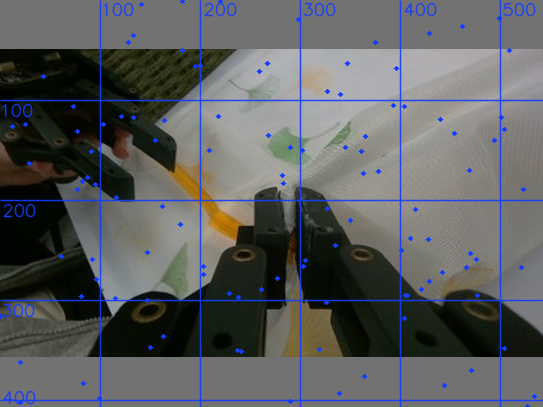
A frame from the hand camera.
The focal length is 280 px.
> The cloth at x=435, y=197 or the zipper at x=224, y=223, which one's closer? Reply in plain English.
The closer one is the cloth.
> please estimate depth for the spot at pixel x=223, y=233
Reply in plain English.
0.214 m or so.
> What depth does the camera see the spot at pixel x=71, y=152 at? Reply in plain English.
0.166 m from the camera.
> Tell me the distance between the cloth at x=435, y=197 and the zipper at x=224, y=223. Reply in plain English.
About 0.144 m, straight-line.
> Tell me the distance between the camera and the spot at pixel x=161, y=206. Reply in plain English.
It's about 0.255 m away.
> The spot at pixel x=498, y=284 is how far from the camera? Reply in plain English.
I'd say 0.127 m.
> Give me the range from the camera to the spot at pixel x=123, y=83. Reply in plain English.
It's roughly 0.207 m from the lens.
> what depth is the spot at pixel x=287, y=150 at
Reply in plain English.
That's 0.235 m.
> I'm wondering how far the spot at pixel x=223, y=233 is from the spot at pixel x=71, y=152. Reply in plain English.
Straight line: 0.110 m.
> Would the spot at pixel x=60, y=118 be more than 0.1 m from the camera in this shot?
yes
